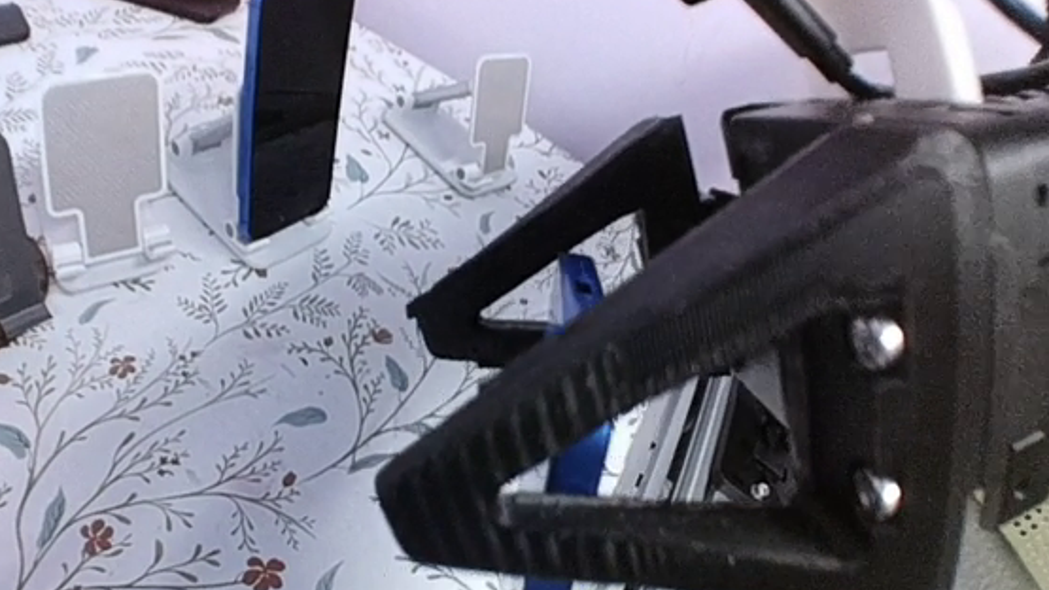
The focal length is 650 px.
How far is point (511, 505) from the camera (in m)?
0.080
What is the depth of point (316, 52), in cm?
30.2
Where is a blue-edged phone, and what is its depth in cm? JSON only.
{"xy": [299, 14], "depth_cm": 27.7}
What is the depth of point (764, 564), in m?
0.074
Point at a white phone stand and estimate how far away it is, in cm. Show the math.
Position in the image: (471, 161)
Edge pixels: (454, 84), (505, 186)
Apparent size = sqrt((505 - 454)^2 + (186 - 84)^2) = 114 px
Actual size ≈ 9.1 cm
Distance = focal length * actual size / apparent size = 650 * 9.1 / 114 = 51.9 cm
